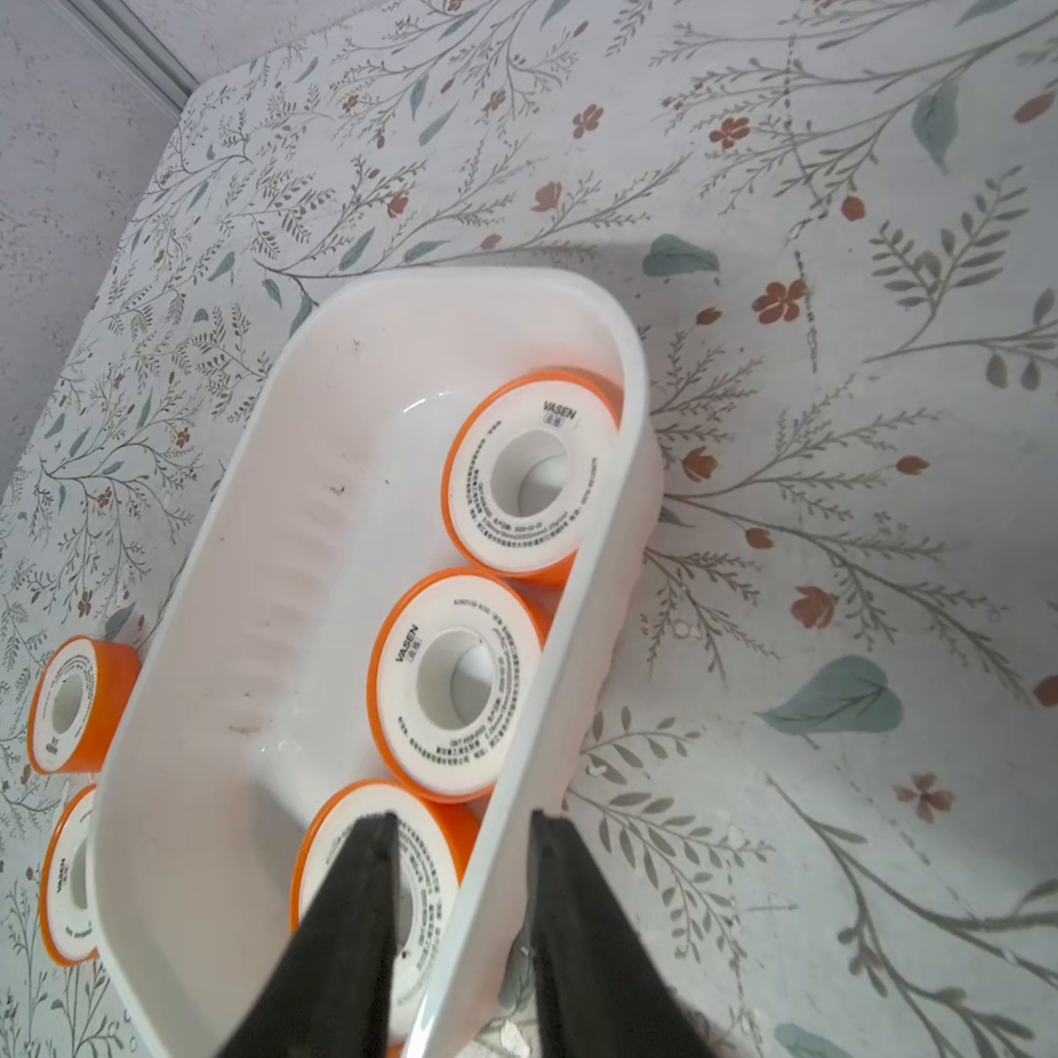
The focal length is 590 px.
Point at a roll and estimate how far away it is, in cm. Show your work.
Position in the image: (523, 468)
Edge pixels: (503, 575), (548, 370)
Span in pixels = sqrt((548 - 503)**2 + (575 - 370)**2) = 210 px
True span ~ 7.3 cm
Depth = focal length * true span / span in pixels = 590 * 7.3 / 210 = 20.5 cm
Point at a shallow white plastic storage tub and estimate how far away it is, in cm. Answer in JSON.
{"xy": [241, 740], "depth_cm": 26.4}
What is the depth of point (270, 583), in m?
0.264
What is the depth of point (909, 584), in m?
0.164
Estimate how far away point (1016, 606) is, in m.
0.151
